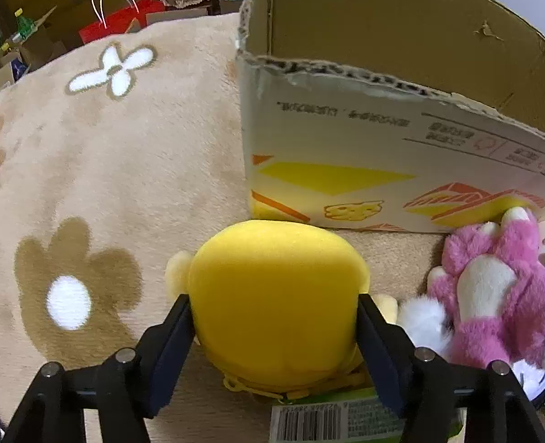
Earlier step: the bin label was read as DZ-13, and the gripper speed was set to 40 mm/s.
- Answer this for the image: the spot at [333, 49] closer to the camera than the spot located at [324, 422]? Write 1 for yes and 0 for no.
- 0
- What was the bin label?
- DZ-13
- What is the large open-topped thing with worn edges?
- A cardboard box
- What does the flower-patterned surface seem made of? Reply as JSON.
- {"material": "soft fabric"}
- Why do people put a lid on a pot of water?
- A lid traps heat, so the water boils faster.
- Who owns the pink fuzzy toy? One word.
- Unknown
